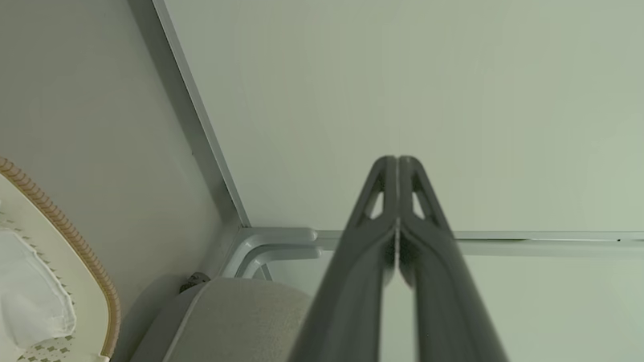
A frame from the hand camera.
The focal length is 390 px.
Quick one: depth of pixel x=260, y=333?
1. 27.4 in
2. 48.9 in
1.
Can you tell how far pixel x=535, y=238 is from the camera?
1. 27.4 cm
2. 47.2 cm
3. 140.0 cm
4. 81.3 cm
4.
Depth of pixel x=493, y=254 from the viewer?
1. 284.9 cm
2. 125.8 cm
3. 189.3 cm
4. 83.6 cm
4.
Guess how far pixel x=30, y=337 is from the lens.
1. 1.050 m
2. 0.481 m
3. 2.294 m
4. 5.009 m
2.
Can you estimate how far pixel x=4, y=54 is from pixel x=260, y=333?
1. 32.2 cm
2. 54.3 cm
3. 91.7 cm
2.
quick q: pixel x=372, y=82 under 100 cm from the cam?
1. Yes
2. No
1.
